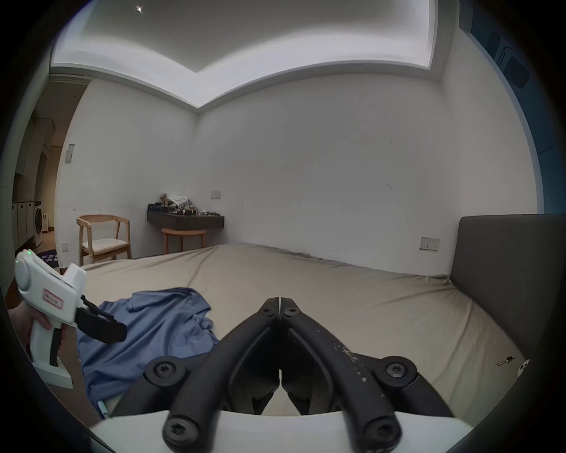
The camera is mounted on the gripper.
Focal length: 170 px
What's the depth to the surface at <211, 127>?
Approx. 194.2 centimeters
From the camera, how far is the surface at <258, 93>?
Approx. 158.4 centimeters
What is the distance between the camera and the surface at <200, 259>?
Approx. 100.7 centimeters
